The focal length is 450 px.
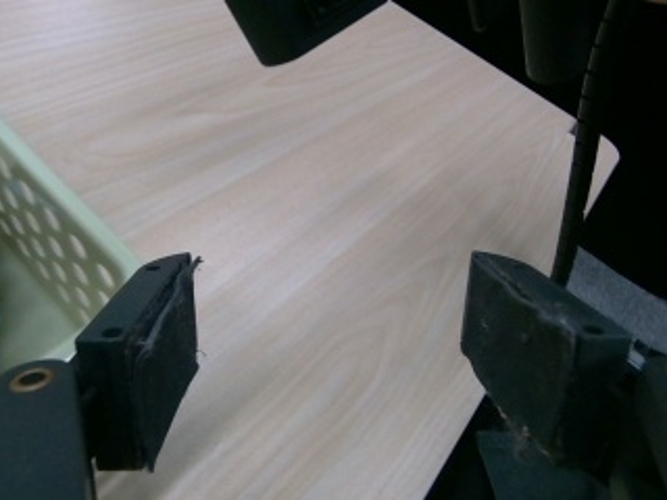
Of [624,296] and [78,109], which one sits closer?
[78,109]

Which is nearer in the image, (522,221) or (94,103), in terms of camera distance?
(94,103)

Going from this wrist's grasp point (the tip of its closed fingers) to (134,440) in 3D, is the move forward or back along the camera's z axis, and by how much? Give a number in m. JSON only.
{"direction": "back", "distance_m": 0.048}

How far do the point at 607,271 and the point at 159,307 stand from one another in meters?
1.574

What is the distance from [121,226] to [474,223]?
23.7 centimetres

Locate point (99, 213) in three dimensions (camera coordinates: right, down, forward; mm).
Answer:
(-127, -20, 235)

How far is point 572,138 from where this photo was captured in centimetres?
47.2

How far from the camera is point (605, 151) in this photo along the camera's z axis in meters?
0.475

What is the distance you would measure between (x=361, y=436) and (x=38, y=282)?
165 millimetres

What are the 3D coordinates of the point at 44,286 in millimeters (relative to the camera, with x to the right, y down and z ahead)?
(-129, 16, 192)

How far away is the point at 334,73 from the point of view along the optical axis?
0.405m

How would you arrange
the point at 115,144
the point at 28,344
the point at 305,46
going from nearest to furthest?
the point at 305,46
the point at 28,344
the point at 115,144

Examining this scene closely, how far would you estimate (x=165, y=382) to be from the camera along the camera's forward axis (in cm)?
7.8

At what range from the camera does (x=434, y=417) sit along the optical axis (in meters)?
0.229

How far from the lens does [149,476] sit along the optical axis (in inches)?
6.69

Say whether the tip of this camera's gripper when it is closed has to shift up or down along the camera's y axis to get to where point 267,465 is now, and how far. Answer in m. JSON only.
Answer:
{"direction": "down", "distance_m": 0.083}

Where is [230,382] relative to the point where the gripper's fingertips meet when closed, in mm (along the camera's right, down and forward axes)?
(-48, 53, 90)

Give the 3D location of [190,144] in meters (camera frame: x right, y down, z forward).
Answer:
(-0.094, -0.069, 0.290)

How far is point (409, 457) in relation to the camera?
21.2 cm

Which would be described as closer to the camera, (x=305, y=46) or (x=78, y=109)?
(x=305, y=46)

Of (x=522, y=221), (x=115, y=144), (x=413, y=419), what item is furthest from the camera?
(x=522, y=221)

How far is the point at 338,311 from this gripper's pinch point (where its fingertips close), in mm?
137

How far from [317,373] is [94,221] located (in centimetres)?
13.0

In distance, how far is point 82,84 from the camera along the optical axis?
29.2cm

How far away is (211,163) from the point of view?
28.6cm

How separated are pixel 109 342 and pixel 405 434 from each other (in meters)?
0.184

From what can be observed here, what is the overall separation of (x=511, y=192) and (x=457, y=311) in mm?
146
